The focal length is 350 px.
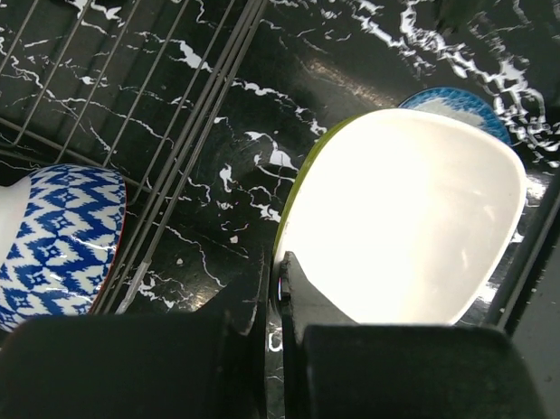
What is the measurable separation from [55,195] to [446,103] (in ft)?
0.926

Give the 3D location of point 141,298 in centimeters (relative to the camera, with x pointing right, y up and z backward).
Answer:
(-11.5, -7.4, -29.3)

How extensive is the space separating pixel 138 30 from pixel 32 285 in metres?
0.212

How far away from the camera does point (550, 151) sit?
0.351 m

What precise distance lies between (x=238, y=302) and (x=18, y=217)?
0.520 feet

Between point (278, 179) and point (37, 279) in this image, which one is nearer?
point (37, 279)

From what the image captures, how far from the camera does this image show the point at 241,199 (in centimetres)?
30.2

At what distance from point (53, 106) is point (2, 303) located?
166 mm

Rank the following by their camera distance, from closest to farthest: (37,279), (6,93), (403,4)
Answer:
(37,279)
(6,93)
(403,4)

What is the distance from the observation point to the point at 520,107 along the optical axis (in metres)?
0.342

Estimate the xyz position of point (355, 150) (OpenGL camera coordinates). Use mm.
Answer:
(30, 23, -138)

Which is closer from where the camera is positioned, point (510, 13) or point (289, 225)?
point (289, 225)

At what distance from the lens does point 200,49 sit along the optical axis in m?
0.291

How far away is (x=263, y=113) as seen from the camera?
0.991 feet

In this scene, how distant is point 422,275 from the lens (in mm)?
166

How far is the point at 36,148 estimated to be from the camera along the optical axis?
0.275m

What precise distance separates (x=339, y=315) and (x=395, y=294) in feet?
0.317

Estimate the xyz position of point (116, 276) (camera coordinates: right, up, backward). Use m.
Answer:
(-0.133, -0.055, -0.285)

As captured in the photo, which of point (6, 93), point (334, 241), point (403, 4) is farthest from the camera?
point (403, 4)

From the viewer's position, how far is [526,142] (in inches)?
13.60

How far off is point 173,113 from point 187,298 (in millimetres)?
155

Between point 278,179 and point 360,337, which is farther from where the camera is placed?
point 278,179

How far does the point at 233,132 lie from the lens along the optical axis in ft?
0.980
